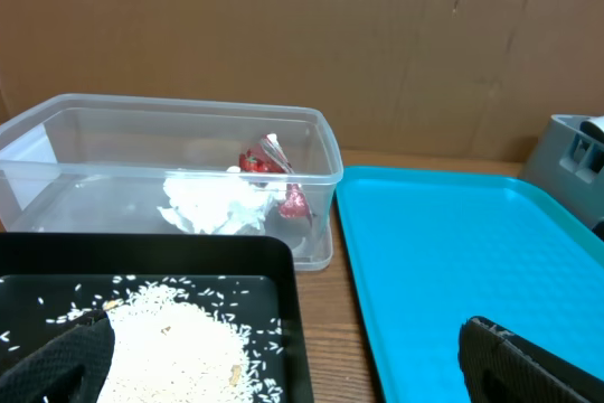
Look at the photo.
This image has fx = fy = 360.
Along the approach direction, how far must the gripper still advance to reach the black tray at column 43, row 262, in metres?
It's 0.188 m.
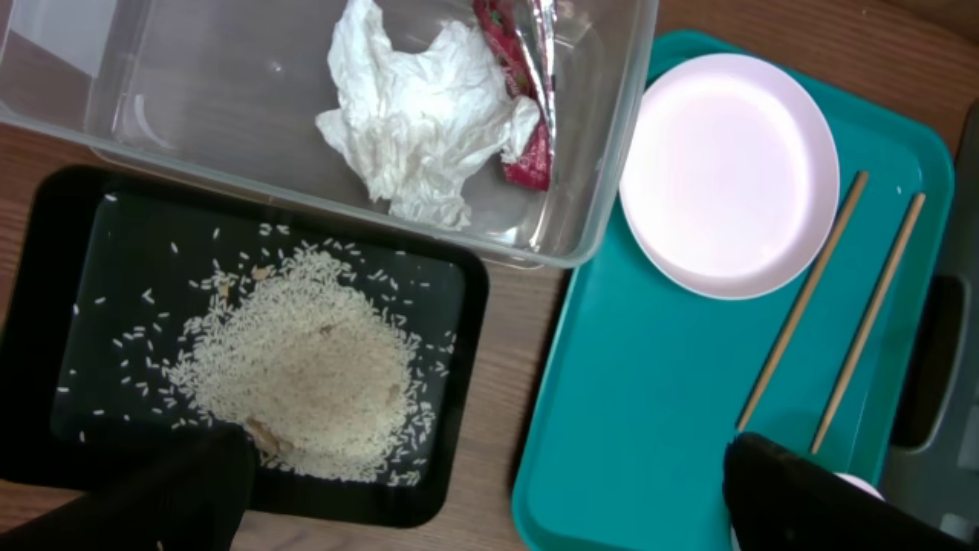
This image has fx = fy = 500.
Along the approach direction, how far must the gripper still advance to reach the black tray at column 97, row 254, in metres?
It's 0.223 m.
